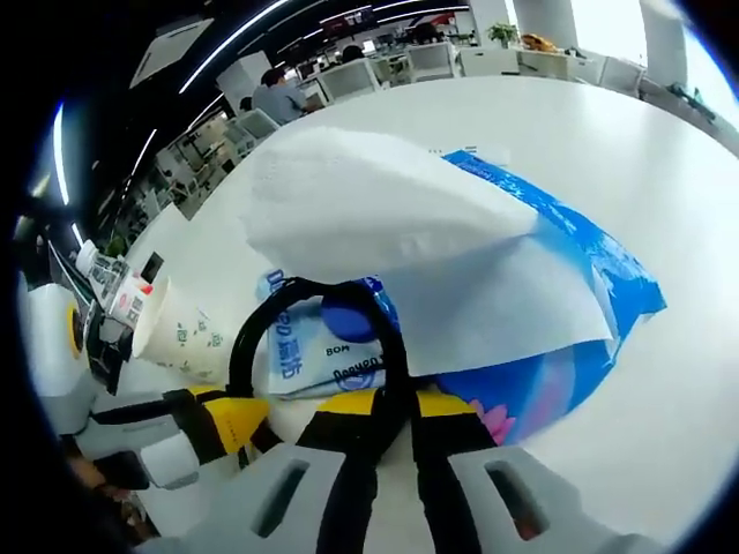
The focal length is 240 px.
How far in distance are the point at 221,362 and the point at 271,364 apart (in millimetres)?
70

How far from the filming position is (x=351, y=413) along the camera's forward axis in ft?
0.279

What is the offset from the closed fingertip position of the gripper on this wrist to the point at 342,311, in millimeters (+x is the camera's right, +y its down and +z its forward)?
(-40, -38, 22)

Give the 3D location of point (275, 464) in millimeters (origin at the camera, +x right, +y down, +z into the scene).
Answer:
(-33, 53, 50)

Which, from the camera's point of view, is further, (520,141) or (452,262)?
(520,141)

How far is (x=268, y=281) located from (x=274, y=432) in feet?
0.391

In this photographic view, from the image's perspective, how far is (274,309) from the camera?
150 millimetres

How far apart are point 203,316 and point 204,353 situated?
0.031 metres

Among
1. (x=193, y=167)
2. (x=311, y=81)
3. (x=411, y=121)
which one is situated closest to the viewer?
(x=411, y=121)

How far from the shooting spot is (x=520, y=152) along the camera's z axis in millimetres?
220

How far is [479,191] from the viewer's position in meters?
0.066

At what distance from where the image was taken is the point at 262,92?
5.258 ft

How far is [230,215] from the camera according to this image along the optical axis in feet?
1.238

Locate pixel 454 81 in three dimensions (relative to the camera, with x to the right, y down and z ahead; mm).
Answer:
(194, -597, 520)

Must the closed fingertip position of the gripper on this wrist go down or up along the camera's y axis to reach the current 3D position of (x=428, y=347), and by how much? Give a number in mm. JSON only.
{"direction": "up", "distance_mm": 30}

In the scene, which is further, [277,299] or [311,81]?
[311,81]

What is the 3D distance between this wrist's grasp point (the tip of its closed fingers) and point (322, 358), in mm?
54

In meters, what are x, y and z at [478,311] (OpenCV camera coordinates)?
(0.029, 0.009, 0.075)

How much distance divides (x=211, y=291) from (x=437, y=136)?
1.189ft

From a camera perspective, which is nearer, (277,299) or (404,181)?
(404,181)

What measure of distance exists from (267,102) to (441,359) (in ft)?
8.725

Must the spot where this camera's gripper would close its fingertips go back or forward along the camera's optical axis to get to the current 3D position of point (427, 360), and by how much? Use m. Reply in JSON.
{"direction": "back", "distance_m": 0.035}

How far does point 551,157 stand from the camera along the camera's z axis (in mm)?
204

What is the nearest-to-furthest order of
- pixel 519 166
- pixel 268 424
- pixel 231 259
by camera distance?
1. pixel 268 424
2. pixel 519 166
3. pixel 231 259

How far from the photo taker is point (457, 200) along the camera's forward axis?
0.064 metres

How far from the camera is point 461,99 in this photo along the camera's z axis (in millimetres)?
384

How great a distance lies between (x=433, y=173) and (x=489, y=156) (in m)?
0.222
